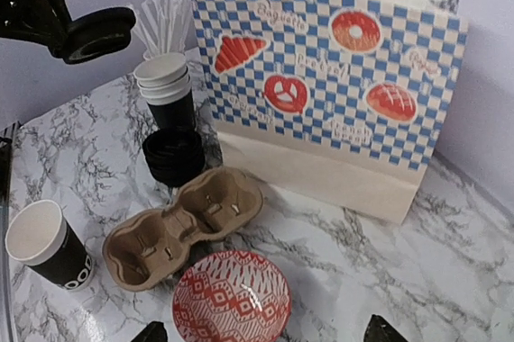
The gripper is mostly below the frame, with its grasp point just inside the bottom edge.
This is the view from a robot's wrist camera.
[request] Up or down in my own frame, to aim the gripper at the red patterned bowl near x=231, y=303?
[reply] down
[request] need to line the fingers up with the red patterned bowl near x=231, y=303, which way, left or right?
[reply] left
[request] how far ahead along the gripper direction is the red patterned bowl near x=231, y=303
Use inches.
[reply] 6.9in
